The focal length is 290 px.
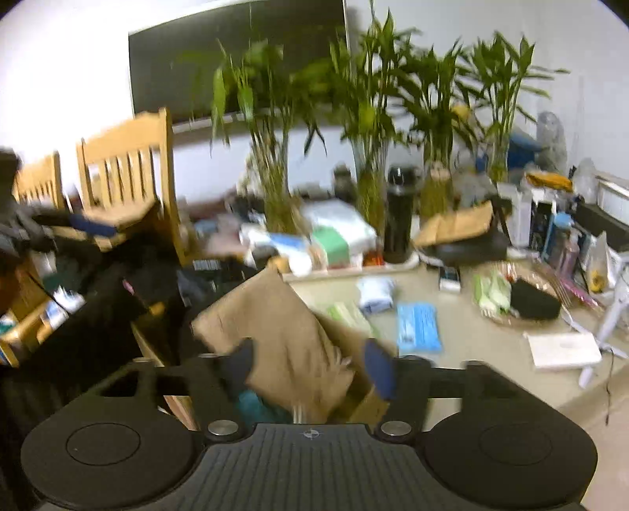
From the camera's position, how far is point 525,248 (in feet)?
2.249

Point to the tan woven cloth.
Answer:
(283, 337)

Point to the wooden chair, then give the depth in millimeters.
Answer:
(125, 173), 753 millimeters

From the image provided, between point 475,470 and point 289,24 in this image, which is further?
point 289,24

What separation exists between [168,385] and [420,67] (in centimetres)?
77.4

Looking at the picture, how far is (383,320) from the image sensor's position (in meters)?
0.526

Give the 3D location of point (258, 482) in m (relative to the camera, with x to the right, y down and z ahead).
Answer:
(-0.010, 0.039, 0.044)

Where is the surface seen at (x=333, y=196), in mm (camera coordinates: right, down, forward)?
(85, -294, 1111)

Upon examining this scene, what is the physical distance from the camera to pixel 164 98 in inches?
36.99

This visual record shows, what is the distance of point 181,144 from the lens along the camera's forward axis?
110.4 cm

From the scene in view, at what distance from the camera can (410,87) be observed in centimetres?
62.8

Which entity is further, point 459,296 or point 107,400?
point 459,296

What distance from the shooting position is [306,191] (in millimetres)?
1106

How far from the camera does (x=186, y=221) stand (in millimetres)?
1117

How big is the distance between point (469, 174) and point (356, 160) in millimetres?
756

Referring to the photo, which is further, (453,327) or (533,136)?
(533,136)

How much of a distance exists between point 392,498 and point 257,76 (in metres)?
0.716

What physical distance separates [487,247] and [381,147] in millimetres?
347

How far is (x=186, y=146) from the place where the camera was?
111.0 centimetres
